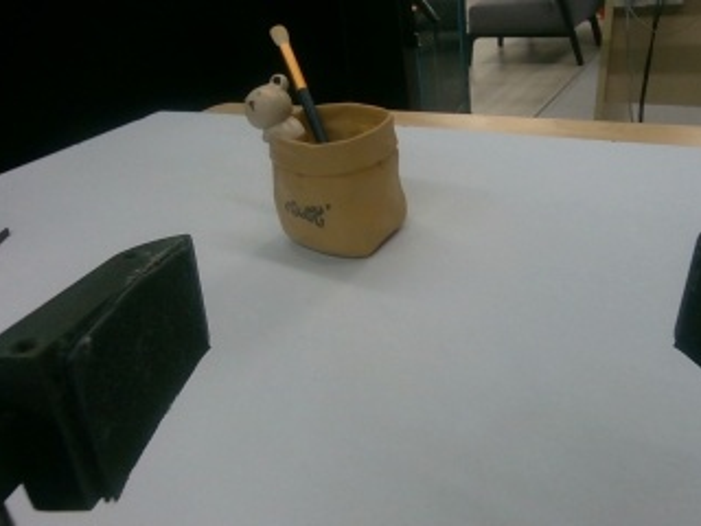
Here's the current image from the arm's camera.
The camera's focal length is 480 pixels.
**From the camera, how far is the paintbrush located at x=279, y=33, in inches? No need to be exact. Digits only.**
12

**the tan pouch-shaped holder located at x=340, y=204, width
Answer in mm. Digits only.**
77

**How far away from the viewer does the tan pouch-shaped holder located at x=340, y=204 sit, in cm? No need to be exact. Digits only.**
28

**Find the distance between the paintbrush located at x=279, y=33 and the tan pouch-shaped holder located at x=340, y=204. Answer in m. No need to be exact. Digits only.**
0.13

